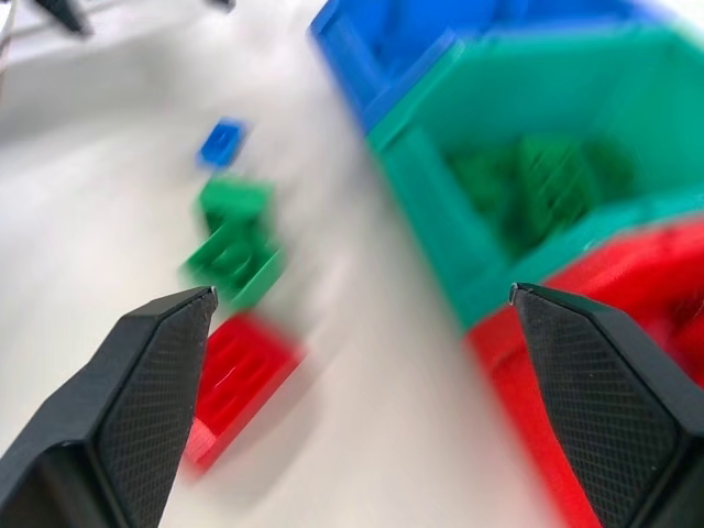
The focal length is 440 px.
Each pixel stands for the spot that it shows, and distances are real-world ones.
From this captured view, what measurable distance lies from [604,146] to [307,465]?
26.1 cm

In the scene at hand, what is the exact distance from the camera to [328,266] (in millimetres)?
229

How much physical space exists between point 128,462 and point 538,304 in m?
0.081

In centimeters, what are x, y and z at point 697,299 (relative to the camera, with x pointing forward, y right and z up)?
(17.7, 14.6, -1.5)

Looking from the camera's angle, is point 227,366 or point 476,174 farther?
point 476,174

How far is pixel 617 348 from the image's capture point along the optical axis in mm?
67

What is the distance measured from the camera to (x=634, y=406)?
0.062 m

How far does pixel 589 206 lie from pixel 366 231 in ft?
0.395

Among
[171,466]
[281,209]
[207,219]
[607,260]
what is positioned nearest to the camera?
[171,466]

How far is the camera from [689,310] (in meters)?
0.177

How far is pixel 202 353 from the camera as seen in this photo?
0.094m

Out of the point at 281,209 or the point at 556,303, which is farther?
the point at 281,209

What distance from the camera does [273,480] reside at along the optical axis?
0.549 ft

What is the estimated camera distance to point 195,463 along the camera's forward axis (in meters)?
0.164

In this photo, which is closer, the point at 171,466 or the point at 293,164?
the point at 171,466

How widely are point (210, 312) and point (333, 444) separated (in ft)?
0.336

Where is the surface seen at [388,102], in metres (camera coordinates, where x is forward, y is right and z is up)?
(0.225, 0.023, 0.083)

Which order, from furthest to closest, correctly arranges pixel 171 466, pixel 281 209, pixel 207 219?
1. pixel 281 209
2. pixel 207 219
3. pixel 171 466

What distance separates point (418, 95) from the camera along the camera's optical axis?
210 mm

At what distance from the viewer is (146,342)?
0.068m

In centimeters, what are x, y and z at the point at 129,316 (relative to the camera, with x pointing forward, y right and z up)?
(7.4, -3.7, -0.9)

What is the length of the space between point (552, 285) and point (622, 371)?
9.4cm

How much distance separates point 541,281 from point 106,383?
0.464ft
